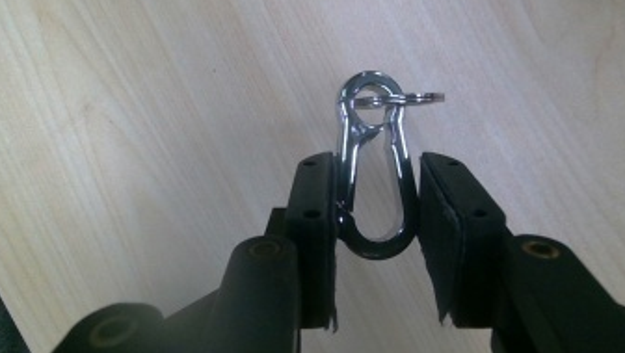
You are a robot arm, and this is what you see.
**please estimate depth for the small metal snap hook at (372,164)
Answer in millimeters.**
147

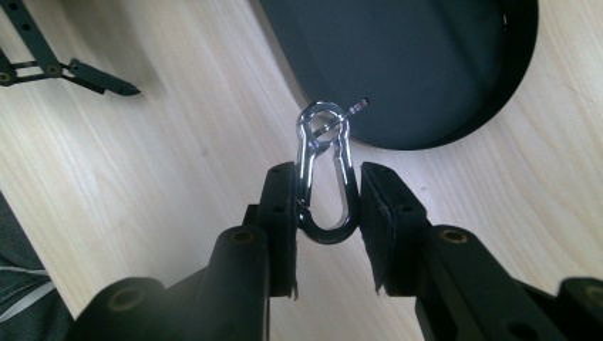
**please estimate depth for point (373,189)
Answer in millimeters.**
88

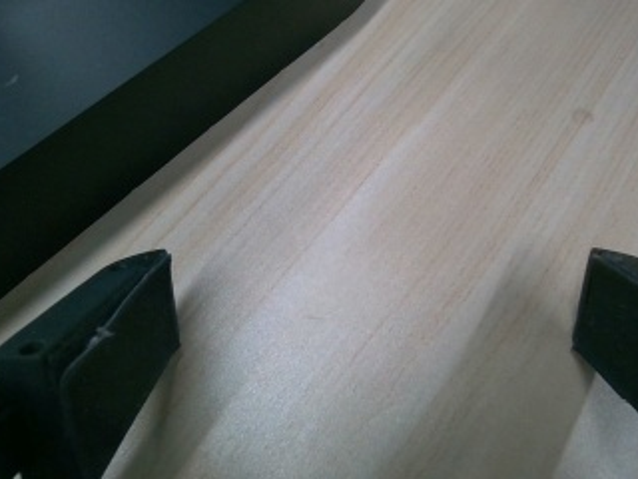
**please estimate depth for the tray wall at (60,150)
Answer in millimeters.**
96

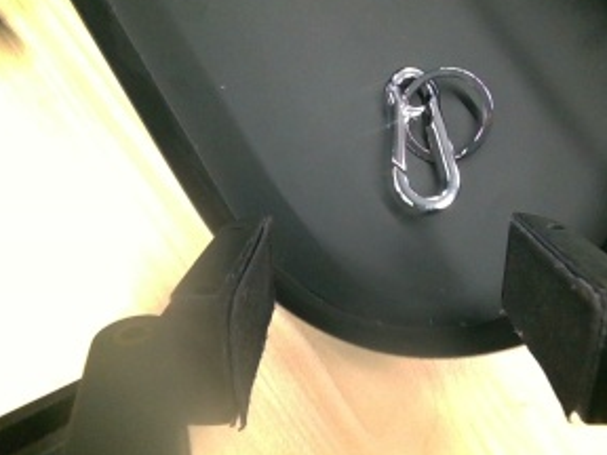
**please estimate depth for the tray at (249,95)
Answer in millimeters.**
160

